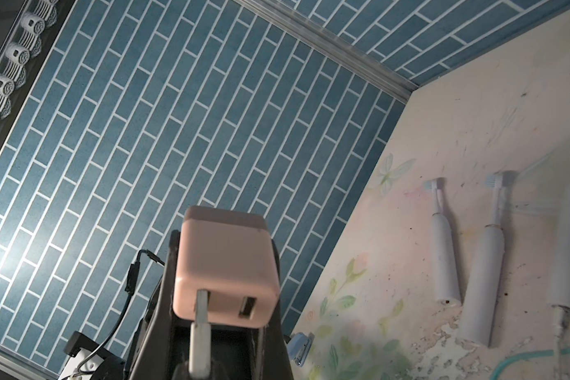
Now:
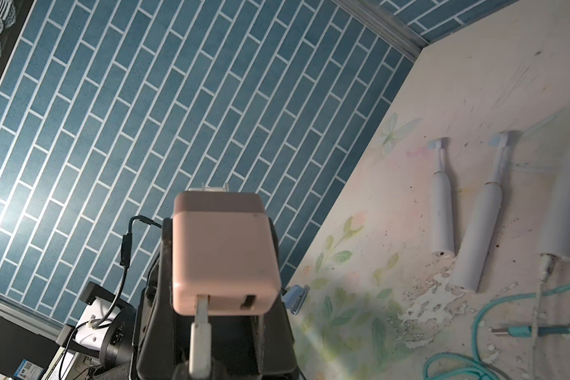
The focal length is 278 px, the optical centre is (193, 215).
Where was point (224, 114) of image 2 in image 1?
[220, 159]
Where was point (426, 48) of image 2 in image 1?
[416, 91]
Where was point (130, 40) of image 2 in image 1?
[130, 94]
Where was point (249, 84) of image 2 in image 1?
[243, 130]
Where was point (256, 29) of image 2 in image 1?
[248, 80]
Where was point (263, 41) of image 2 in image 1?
[255, 90]
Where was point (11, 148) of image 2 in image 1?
[15, 196]
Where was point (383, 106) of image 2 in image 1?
[379, 146]
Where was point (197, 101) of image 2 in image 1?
[193, 147]
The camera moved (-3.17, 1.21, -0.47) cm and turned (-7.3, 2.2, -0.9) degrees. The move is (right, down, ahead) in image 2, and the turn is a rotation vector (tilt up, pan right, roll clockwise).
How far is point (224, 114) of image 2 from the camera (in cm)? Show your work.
Same point in image 1: (220, 159)
Lens distortion: small, but non-square pixels can throw off triangulation
Depth ≈ 67.7 cm
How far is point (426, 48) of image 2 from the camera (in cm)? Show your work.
Same point in image 1: (416, 91)
Lens distortion: small, but non-square pixels can throw off triangulation
Depth ≈ 63.6 cm
